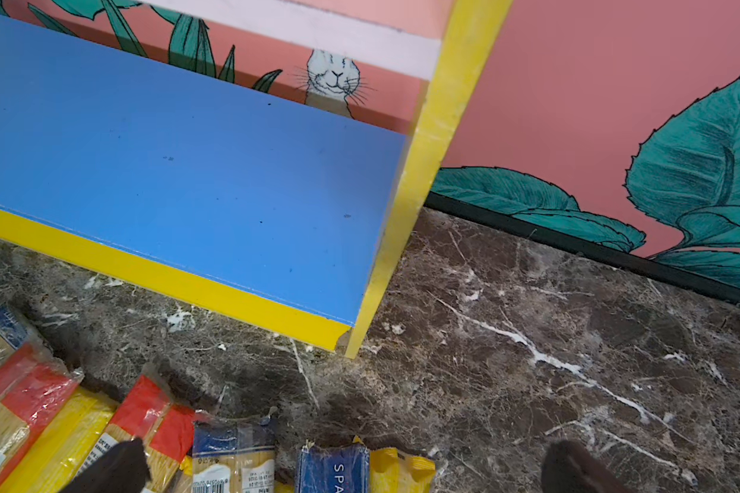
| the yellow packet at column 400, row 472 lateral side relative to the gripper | right |
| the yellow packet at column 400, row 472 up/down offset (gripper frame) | 29.7 cm down |
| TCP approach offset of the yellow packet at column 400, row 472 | 19.9 cm |
